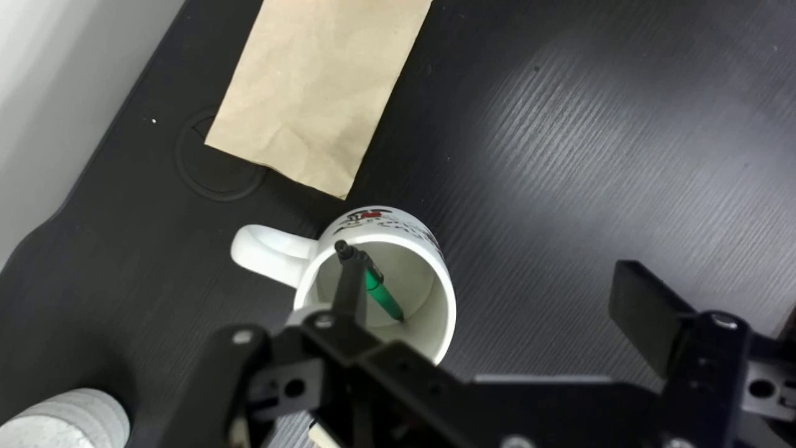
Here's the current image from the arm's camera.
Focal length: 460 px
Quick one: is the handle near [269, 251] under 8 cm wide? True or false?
True.
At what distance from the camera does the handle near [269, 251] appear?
25.4 cm.
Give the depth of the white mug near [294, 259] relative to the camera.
Approximately 25.3 cm.
